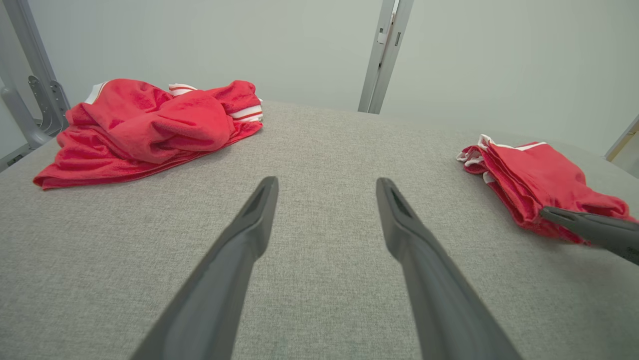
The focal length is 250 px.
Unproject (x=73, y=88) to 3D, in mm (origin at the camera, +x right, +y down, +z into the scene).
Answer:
(-785, -267, 740)

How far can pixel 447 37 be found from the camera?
68.4cm

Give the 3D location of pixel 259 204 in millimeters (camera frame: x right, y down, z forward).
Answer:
(-22, 12, 90)

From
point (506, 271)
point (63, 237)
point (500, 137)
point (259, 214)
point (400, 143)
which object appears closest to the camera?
point (259, 214)

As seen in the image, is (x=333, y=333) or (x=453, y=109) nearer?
(x=333, y=333)

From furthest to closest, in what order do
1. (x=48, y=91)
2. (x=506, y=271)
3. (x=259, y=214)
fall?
(x=48, y=91), (x=506, y=271), (x=259, y=214)

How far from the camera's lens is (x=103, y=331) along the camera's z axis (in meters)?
0.150

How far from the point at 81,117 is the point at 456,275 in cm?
35.3

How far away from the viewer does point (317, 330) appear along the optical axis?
6.65 inches

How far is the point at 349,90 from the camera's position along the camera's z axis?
0.767 m

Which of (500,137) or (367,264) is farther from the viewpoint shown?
(500,137)

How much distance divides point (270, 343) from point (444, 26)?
820 mm

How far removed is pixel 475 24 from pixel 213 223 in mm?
830

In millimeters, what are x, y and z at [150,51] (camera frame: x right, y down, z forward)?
(-491, -349, 690)

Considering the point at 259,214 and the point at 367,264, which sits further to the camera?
the point at 367,264

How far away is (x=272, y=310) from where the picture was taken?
6.81 inches

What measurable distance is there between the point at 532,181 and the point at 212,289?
32.5 centimetres

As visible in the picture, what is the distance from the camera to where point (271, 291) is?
0.182m

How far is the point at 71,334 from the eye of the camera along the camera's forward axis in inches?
5.71

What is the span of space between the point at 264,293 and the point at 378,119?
1.225ft

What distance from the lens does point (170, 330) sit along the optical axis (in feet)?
0.168

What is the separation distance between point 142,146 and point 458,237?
318mm

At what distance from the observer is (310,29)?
66.8cm
